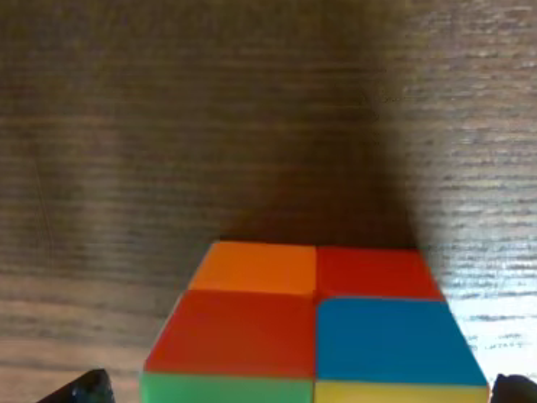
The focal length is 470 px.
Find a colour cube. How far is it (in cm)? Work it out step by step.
Location: (317, 390)
Edge pixels: (145, 364), (476, 364)
Apparent span = 476 - 145 = 331 px
Real span ~ 4.9 cm
Distance = focal length * real span / apparent span = 470 * 4.9 / 331 = 7.0 cm
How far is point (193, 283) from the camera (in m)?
0.090
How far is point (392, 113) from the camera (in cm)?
10.3
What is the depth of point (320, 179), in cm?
10.9
